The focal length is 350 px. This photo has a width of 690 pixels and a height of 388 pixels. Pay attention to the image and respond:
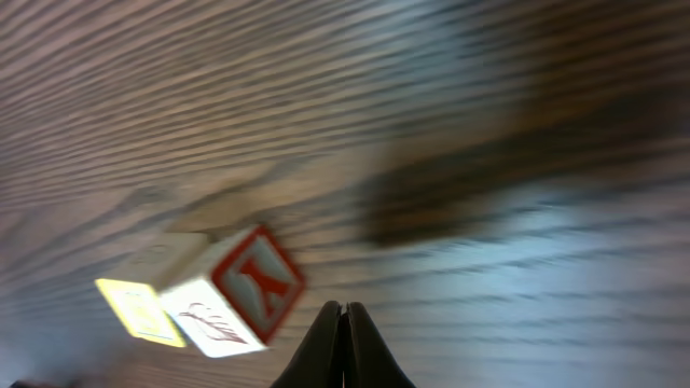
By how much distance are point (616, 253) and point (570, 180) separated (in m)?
0.02

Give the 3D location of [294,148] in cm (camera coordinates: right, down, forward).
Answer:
(-1.4, -1.3, 10.3)

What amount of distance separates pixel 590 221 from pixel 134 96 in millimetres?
140

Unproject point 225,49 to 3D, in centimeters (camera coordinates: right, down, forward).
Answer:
(-3.2, -4.0, 9.7)

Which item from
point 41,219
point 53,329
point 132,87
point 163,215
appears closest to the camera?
point 132,87

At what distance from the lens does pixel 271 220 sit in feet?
0.40

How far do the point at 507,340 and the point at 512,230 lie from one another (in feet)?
0.13

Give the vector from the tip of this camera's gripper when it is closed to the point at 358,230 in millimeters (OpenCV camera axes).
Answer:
(5, -23, 14)

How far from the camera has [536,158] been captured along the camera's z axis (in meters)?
0.08

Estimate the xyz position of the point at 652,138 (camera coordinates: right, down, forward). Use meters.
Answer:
(0.062, -0.011, 0.069)

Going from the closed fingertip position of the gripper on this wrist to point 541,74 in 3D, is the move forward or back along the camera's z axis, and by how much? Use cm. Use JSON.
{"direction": "back", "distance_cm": 2.3}

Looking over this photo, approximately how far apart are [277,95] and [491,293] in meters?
0.08

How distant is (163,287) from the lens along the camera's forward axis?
0.389ft

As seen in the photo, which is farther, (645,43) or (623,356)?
(623,356)

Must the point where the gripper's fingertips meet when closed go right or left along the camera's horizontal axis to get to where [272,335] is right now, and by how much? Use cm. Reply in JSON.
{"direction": "left", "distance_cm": 2.3}

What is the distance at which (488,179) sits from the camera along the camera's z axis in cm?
8.6

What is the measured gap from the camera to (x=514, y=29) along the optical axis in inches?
2.74

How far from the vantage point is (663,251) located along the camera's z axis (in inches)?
3.08

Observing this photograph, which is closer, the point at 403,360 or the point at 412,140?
the point at 412,140

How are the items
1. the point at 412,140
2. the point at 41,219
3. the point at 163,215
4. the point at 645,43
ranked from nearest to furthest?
the point at 645,43
the point at 412,140
the point at 163,215
the point at 41,219

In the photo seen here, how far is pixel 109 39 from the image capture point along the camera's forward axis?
111 mm

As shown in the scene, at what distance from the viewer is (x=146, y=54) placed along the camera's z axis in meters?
0.11

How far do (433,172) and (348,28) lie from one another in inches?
1.62

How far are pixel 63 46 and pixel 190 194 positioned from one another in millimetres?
66

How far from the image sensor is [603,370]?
0.10 m

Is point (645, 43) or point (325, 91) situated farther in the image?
point (325, 91)

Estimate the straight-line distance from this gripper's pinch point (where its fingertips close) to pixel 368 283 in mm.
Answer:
25
